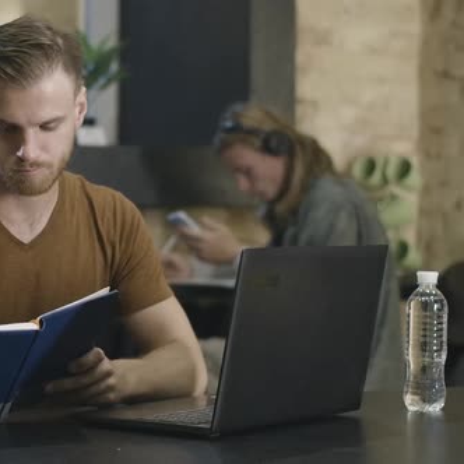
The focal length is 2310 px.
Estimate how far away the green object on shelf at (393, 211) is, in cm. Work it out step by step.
Edges: (377, 205), (415, 205)
Physical size: about 14.5 cm
Size in pixels = 415 - 377 = 38 px
Distance from the camera = focal length * physical size / size in pixels = 2310 * 14.5 / 38 = 881.4 cm
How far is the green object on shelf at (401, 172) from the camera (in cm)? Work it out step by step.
Edges: (401, 155), (401, 187)
Physical size: about 12.3 cm
Size in pixels = 187 - 155 = 32 px
Distance from the camera = focal length * physical size / size in pixels = 2310 * 12.3 / 32 = 887.9 cm
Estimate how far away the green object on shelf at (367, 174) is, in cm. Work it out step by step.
Edges: (348, 172), (384, 172)
Physical size: about 13.6 cm
Size in pixels = 384 - 348 = 36 px
Distance from the camera = focal length * physical size / size in pixels = 2310 * 13.6 / 36 = 872.7 cm
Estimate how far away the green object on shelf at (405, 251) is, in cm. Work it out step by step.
Edges: (399, 236), (411, 269)
Physical size: about 13.4 cm
Size in pixels = sqrt((411 - 399)^2 + (269 - 236)^2) = 35 px
Distance from the camera = focal length * physical size / size in pixels = 2310 * 13.4 / 35 = 884.4 cm
